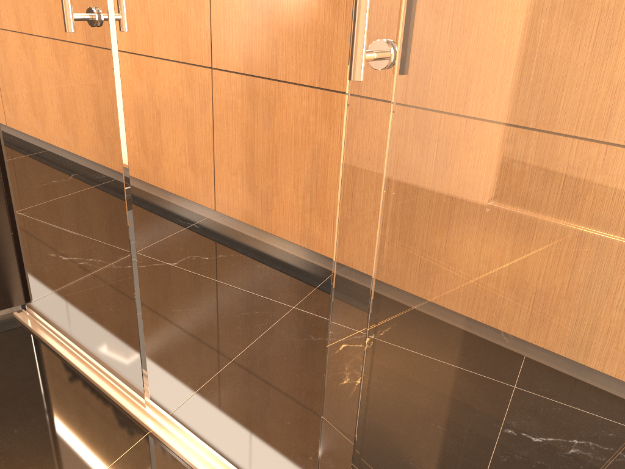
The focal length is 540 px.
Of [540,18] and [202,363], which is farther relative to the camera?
[202,363]

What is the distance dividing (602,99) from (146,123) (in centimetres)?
318

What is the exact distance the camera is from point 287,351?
7.23 ft

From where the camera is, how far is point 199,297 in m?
2.55

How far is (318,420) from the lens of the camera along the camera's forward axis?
1857 mm

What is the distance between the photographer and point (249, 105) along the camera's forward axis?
2824 mm

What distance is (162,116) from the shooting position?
11.0 ft

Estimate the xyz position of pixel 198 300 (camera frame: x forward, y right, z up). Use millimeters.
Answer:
(2520, -530, -308)

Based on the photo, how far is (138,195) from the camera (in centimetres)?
373

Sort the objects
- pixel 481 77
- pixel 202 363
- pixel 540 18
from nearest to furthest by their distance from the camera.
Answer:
pixel 540 18
pixel 481 77
pixel 202 363

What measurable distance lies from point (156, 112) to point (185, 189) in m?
0.51

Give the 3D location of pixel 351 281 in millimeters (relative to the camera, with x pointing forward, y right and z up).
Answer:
(1064, 77, -92)

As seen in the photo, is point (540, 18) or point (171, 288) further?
point (171, 288)

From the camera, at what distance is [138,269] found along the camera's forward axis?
2.76 m

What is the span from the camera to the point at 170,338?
7.35ft

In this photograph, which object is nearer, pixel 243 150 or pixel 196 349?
pixel 196 349

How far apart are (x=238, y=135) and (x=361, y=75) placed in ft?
7.14

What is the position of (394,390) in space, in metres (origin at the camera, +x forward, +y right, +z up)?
(1.03, 0.16, -0.30)

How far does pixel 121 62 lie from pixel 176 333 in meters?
2.02

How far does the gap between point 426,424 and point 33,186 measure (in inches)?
62.6

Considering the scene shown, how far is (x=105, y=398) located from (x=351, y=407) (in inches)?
43.7

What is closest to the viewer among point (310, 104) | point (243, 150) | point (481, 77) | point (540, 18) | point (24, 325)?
point (540, 18)

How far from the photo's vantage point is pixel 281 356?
7.12ft
